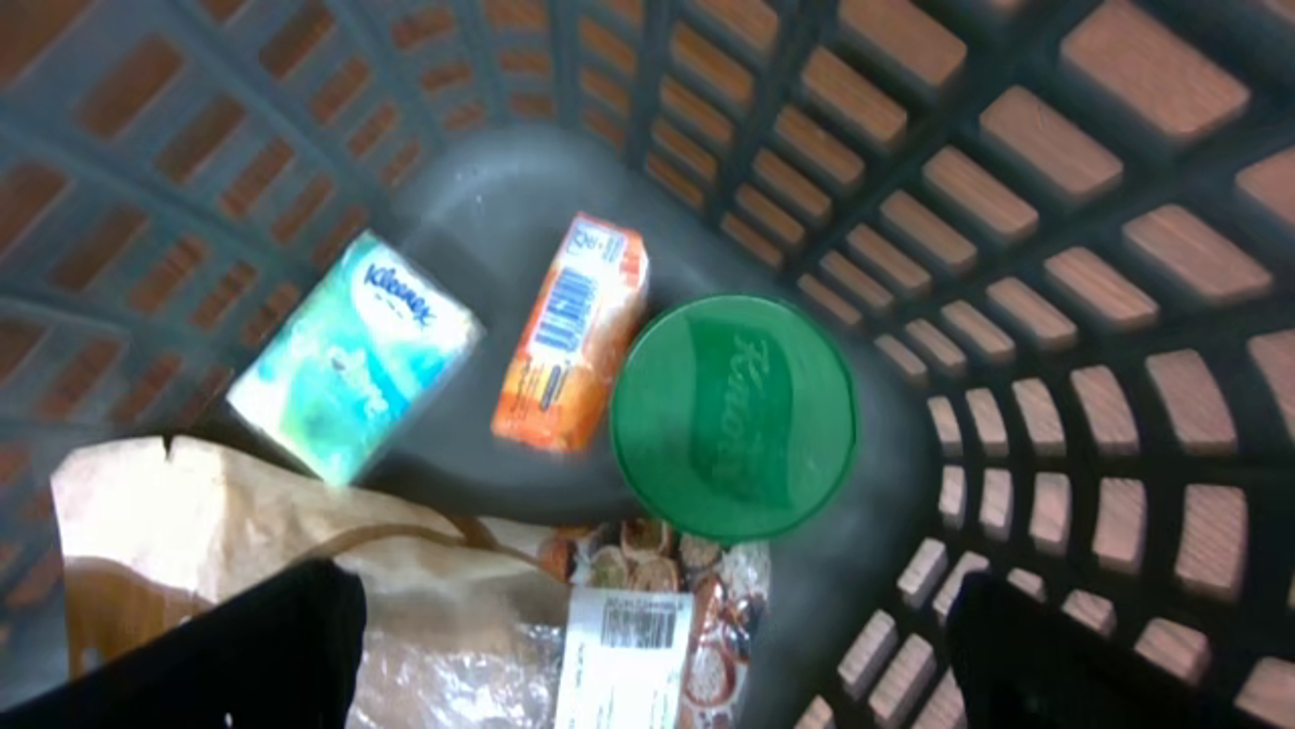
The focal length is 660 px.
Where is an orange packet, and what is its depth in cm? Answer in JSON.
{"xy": [587, 312], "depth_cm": 20.3}
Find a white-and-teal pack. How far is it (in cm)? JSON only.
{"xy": [371, 345], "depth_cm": 22.2}
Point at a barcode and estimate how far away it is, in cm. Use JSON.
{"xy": [636, 624], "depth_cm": 20.8}
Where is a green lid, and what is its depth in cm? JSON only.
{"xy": [735, 416], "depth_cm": 17.0}
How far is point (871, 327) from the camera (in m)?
0.230
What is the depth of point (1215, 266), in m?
0.120
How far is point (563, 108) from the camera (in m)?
0.236
